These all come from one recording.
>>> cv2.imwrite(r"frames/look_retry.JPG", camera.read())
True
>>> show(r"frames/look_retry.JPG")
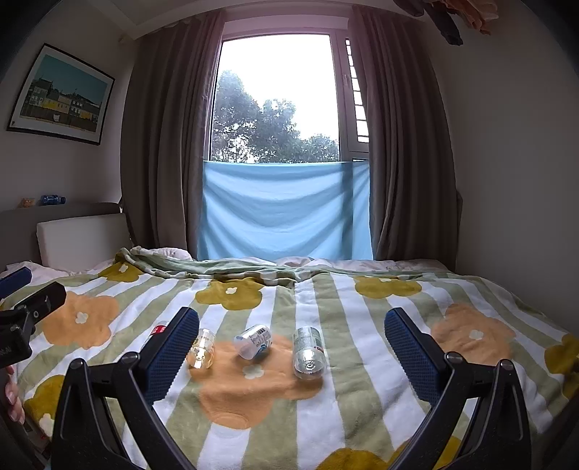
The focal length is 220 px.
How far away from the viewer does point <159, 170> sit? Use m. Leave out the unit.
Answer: 1.067
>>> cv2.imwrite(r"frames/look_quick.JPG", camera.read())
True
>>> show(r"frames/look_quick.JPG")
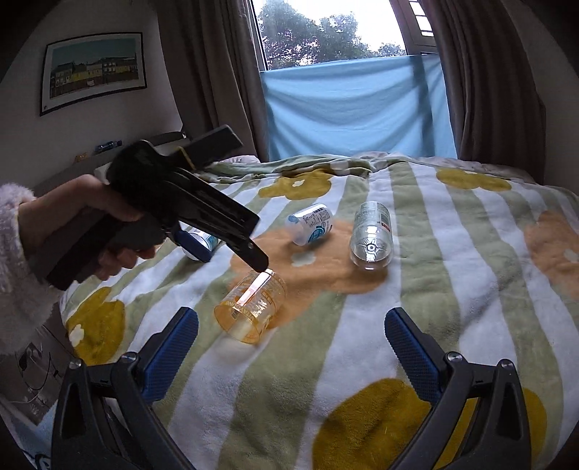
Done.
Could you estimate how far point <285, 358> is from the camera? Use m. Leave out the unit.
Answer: 0.205
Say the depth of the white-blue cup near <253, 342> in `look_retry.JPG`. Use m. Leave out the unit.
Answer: 0.441
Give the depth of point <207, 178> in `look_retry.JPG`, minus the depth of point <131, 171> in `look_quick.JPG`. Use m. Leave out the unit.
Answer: 1.144
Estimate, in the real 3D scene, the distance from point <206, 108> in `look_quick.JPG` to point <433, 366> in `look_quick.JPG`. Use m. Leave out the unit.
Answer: 1.479
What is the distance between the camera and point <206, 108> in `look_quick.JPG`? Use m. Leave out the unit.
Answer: 1.099
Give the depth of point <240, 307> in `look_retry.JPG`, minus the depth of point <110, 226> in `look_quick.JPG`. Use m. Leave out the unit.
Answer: 0.550
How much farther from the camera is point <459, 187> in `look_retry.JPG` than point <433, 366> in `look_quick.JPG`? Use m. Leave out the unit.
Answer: 0.919
